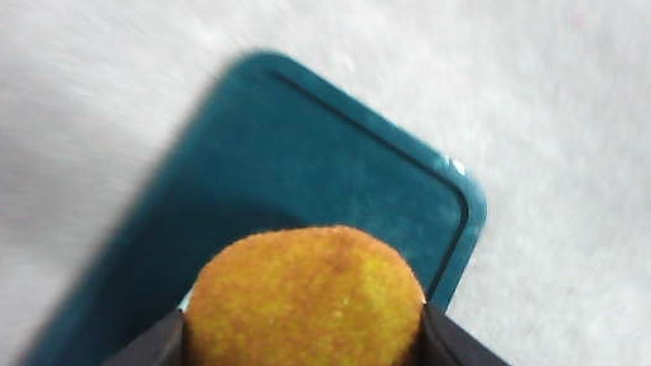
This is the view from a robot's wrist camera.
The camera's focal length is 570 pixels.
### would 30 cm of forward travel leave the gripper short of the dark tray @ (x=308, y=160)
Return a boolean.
False

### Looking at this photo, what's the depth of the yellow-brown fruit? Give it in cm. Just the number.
10.3

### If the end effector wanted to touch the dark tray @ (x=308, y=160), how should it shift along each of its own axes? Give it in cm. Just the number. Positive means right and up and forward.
0.1, -2.5, 19.1

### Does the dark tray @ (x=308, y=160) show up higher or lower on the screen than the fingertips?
Higher

